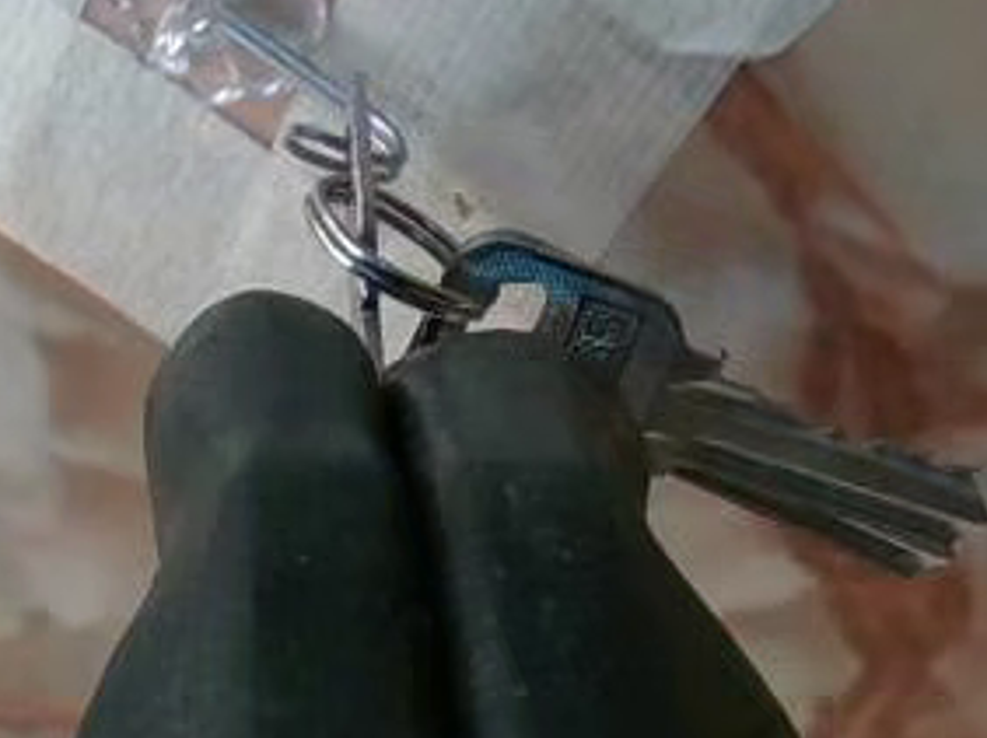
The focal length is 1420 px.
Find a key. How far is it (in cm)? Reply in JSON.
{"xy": [890, 505], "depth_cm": 13.0}
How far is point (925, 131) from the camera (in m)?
0.11
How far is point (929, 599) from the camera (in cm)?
13.7
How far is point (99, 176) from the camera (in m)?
0.16
